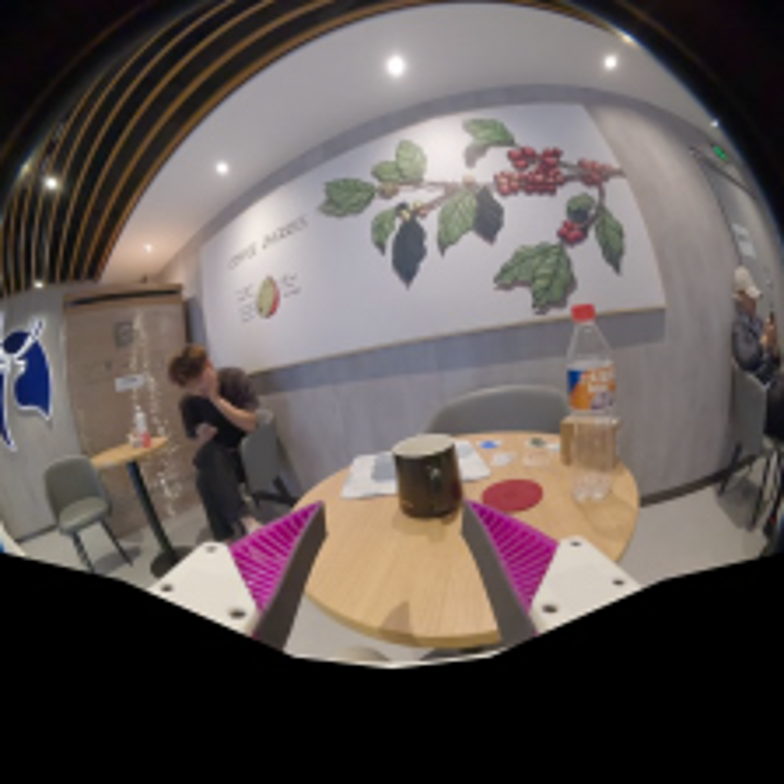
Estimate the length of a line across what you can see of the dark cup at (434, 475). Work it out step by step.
Actual size ≈ 8.5 cm
Opposite edges: (396, 481), (455, 472)
Size in the image = sqrt((455 - 396)^2 + (481 - 472)^2) = 60 px
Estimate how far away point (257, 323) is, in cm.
189.3
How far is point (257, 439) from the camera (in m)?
1.73
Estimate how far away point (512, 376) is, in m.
1.36
